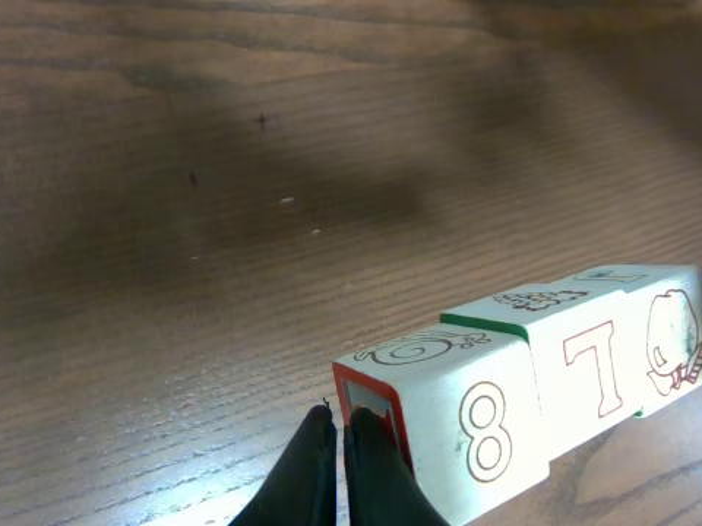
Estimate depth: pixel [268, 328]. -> 7.5 inches
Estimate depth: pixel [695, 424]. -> 10.4 inches
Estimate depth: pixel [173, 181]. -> 7.3 inches
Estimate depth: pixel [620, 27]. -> 11.0 inches
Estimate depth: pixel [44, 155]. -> 6.7 inches
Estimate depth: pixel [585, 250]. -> 9.9 inches
